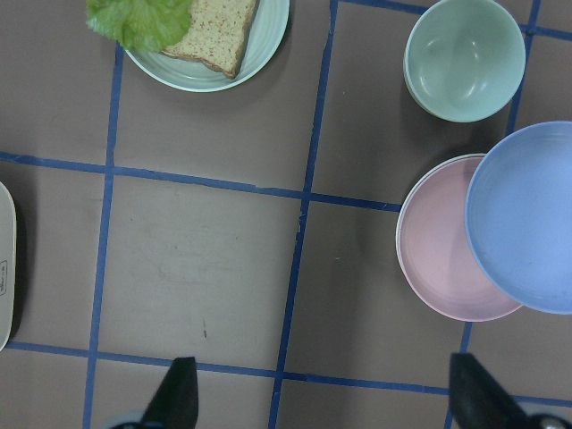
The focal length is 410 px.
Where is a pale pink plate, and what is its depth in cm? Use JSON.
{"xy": [440, 267], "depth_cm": 53.4}
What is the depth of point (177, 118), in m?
0.50
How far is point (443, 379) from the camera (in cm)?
56.3
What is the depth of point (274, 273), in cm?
53.3
